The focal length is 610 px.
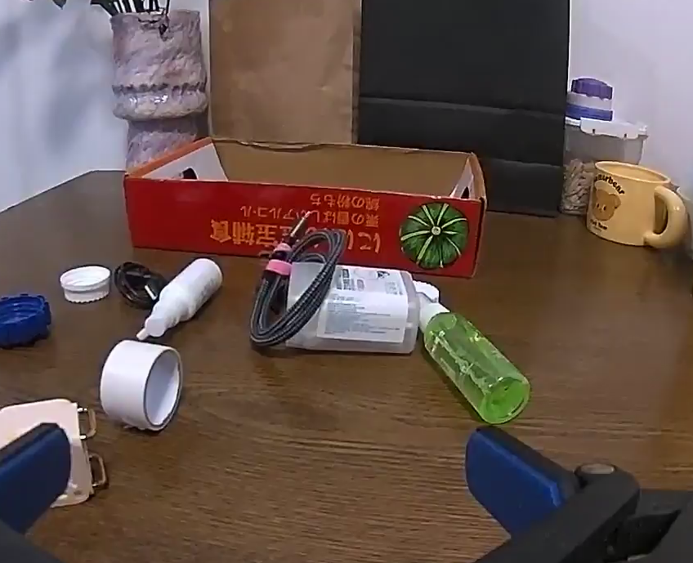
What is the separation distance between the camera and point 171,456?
292 millimetres

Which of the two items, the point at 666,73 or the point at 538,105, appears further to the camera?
the point at 666,73

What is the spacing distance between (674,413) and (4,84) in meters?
1.078

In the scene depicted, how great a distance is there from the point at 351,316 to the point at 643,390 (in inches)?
8.00

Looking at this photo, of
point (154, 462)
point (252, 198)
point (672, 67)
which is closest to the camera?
point (154, 462)

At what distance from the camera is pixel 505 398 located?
32.4 centimetres

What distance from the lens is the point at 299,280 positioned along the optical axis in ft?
1.309

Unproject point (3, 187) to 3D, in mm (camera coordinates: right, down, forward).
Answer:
(-628, -177, 986)

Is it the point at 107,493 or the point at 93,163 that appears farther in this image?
the point at 93,163

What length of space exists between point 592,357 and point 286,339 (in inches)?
8.51

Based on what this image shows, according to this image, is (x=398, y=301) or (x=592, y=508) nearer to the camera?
(x=592, y=508)

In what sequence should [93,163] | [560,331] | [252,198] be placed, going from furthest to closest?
[93,163] > [252,198] > [560,331]

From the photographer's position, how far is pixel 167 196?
1.780 ft

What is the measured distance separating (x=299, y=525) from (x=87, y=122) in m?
0.859

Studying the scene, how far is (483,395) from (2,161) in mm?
992

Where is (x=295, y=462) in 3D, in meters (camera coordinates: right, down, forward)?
(-0.024, 0.091, 0.295)

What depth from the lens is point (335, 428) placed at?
324mm

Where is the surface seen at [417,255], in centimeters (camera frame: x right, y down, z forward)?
(6.2, -2.3, 52.8)

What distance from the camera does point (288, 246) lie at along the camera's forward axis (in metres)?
0.440

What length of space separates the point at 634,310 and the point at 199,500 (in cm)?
39.2

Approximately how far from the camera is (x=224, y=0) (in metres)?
0.775

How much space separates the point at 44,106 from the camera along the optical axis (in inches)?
36.03

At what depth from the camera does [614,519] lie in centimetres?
7.7
